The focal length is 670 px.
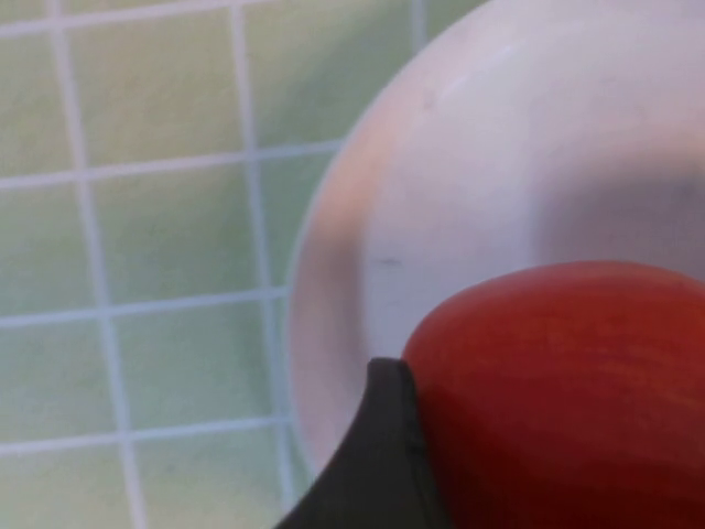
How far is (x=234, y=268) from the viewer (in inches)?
7.92

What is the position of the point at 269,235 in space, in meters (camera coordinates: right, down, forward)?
(-0.024, -0.013, 0.199)

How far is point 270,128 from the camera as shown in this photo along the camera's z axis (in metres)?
0.19

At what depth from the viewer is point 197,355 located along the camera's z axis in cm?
20.7

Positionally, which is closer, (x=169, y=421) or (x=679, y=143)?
(x=679, y=143)

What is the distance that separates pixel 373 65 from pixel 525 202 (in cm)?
5.8

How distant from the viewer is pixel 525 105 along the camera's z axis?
185 mm

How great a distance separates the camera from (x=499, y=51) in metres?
0.18

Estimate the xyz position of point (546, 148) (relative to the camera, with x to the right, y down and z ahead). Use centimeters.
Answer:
(5.5, -3.7, 18.8)

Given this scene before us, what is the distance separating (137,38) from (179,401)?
10.8 cm

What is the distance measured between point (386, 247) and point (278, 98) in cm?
5.2

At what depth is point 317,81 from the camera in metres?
0.19

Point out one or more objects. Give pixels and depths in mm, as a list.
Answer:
- white plate (463, 165): 189 mm

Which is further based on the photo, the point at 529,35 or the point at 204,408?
the point at 204,408

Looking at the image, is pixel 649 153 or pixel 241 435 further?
pixel 241 435

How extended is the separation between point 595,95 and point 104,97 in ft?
0.45

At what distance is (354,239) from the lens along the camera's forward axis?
0.19 m

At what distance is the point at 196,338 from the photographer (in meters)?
0.21
